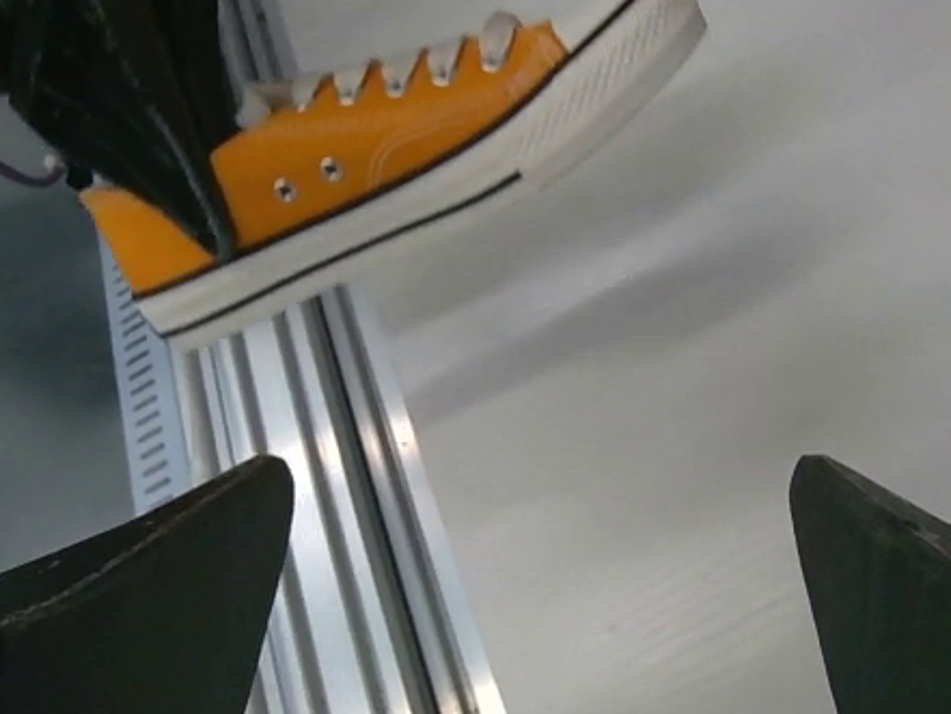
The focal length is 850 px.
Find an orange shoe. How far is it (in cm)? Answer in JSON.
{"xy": [352, 162], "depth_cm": 28.7}
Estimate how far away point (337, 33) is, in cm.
55.7
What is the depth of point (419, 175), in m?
0.29
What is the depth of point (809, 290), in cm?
38.4
